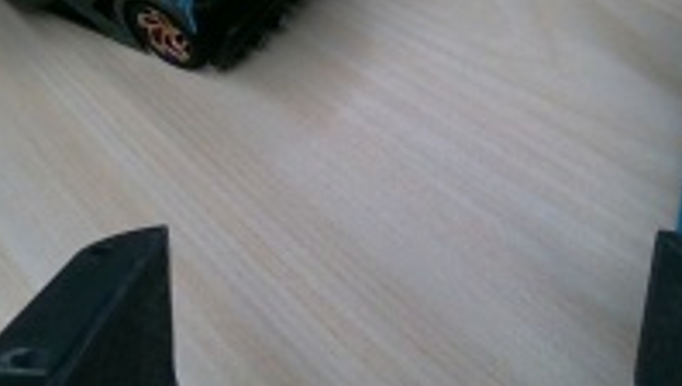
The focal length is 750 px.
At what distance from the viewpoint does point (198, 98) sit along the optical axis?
0.19 metres

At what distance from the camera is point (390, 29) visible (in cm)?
20.0

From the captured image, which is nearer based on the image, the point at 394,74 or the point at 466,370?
the point at 466,370

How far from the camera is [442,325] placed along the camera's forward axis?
0.488 feet

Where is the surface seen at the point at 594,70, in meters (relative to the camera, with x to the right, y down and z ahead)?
(0.062, -0.030, 0.184)

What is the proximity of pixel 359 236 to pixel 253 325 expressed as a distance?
3.0cm

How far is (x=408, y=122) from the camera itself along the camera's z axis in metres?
0.18

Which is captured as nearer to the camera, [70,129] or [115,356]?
[115,356]

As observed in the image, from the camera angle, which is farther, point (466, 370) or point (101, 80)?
point (101, 80)

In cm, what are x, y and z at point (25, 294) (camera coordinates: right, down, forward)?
(-7.0, 2.3, 16.4)

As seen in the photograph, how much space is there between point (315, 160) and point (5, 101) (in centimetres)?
8.9

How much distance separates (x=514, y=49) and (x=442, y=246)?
0.06m

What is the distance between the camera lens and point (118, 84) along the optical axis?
199 millimetres

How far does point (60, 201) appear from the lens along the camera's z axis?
0.18 metres

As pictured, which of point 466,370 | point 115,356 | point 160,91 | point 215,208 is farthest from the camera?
point 160,91

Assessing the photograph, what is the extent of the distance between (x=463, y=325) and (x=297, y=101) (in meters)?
0.07

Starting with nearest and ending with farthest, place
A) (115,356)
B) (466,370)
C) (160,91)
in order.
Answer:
(115,356) → (466,370) → (160,91)

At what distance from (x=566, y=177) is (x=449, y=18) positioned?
0.191 ft

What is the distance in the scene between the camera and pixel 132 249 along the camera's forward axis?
0.295ft

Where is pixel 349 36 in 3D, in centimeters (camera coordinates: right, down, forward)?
(0.2, -4.1, 20.0)

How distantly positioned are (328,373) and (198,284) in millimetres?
36

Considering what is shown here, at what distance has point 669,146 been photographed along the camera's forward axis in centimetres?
16.9

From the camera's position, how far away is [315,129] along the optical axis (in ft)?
0.60
